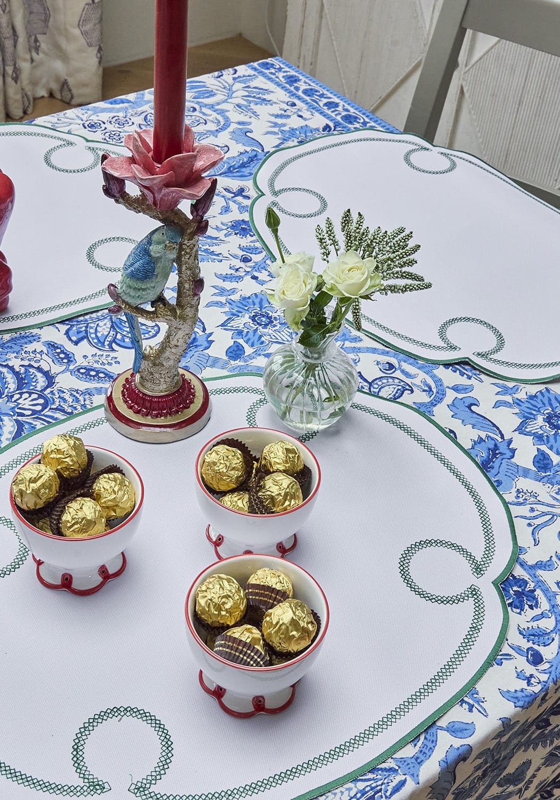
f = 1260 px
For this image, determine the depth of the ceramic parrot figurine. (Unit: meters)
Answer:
Roughly 0.899 metres.
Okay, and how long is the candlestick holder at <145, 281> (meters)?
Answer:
Roughly 0.223 metres.
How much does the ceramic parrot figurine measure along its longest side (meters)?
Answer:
Roughly 0.105 metres.
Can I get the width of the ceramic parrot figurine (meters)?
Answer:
Roughly 0.032 metres.
